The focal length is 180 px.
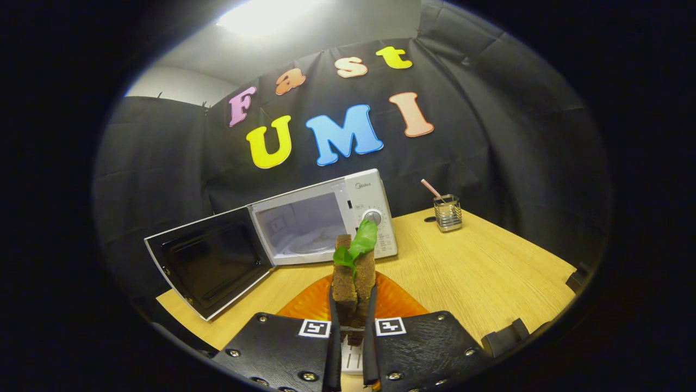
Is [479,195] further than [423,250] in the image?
Yes

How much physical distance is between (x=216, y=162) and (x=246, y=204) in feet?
1.45

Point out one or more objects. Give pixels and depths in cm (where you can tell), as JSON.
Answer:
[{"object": "orange plate", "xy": [394, 302]}, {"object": "green leaf", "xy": [359, 245]}, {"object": "light wood-grain table", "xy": [490, 272], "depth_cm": 24.5}, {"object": "round glass turntable", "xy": [316, 245]}, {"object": "white microwave", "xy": [370, 188], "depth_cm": 39.6}, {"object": "sandwich", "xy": [353, 277]}]

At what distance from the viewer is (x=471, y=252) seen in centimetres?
34.0

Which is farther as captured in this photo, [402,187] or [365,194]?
[402,187]

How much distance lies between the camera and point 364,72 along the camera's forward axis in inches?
29.51

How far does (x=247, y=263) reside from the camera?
1.414ft

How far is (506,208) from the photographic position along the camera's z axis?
61.3cm

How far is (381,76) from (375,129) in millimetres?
402

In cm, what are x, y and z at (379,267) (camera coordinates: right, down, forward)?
(6.5, 18.6, 42.1)

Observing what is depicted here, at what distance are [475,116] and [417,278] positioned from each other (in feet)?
2.83

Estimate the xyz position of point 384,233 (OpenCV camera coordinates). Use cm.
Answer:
(7.4, 8.5, 42.0)

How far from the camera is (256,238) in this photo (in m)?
0.49

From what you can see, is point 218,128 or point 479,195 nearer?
point 479,195

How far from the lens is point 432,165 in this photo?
2.514 feet

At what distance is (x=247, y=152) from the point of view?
0.91 metres

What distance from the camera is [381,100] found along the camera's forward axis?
76.4 cm

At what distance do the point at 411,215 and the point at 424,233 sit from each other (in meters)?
0.23
